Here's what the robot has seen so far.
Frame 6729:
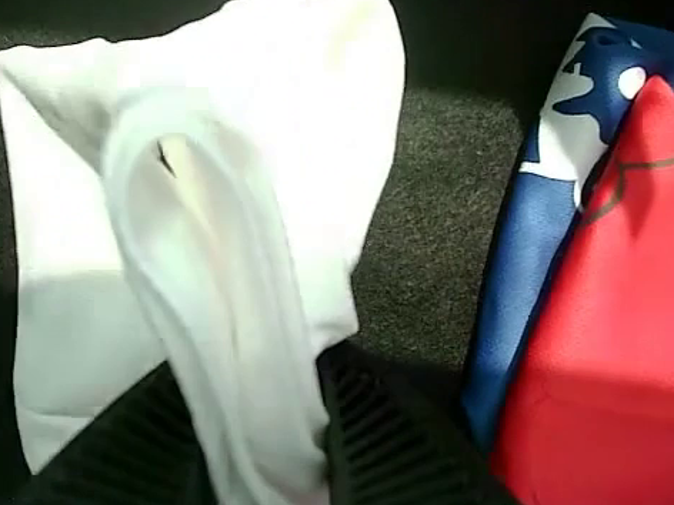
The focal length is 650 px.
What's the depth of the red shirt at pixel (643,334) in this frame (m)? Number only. 0.203
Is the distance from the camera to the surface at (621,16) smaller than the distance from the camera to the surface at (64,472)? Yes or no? no
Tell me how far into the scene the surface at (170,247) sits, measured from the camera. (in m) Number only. 0.109
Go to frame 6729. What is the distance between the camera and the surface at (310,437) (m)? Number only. 0.116
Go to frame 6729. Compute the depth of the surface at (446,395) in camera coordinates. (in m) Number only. 0.246
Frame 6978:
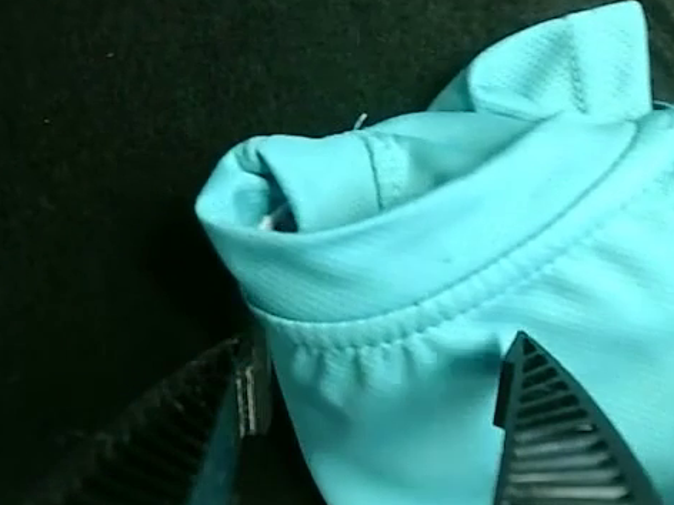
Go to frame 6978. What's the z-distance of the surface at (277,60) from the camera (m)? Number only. 0.182
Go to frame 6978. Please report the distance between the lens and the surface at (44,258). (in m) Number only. 0.191
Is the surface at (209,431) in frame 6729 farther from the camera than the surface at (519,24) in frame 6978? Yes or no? no
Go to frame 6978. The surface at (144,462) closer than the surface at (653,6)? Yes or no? yes
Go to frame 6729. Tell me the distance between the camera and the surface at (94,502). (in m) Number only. 0.084
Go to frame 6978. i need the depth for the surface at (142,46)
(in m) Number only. 0.182
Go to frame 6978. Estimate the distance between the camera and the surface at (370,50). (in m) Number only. 0.183
